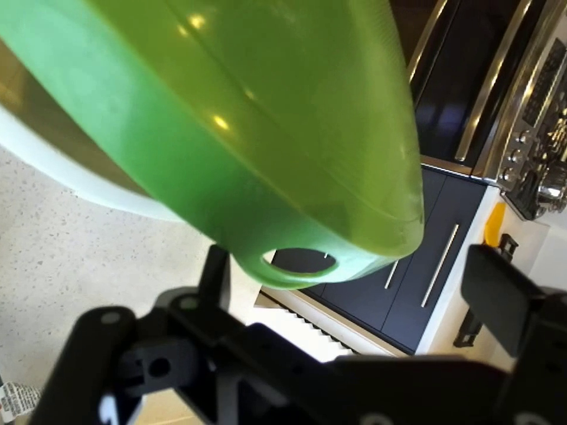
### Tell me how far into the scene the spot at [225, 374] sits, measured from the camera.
Looking through the camera, the spot at [225, 374] is about 9.3cm away.

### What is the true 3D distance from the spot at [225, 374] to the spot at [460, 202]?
In the real scene, the spot at [225, 374] and the spot at [460, 202] are separated by 169.1cm, point to point.

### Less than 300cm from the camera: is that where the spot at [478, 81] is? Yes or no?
Yes.

